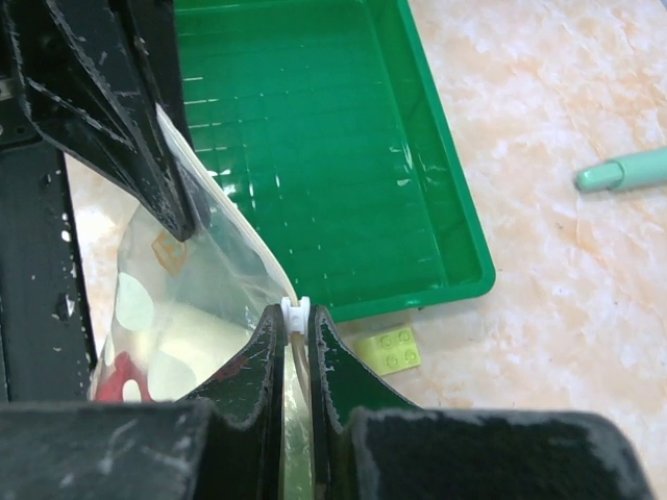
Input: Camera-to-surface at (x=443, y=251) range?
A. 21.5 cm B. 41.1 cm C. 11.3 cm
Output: B.
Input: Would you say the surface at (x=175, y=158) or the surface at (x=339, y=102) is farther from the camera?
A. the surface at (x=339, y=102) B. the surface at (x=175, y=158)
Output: A.
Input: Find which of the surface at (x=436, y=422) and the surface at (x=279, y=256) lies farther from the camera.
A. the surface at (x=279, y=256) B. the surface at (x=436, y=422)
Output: A.
